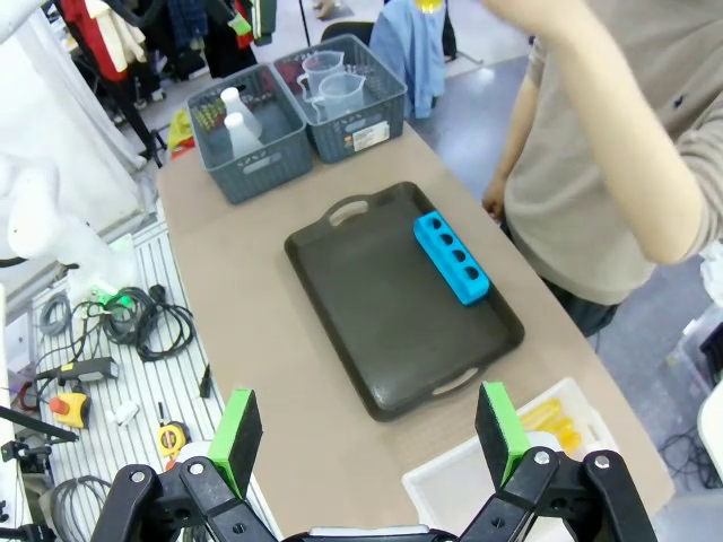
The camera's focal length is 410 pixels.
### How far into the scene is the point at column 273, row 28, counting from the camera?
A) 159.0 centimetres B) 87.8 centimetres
A

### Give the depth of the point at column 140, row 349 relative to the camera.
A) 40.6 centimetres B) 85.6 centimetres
B

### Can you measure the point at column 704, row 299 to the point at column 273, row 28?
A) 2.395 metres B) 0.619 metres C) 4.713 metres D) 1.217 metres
A

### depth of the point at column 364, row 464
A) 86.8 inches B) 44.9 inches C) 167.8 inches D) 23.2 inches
D

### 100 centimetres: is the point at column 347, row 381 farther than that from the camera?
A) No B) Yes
A

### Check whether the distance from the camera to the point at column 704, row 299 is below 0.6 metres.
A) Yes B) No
B

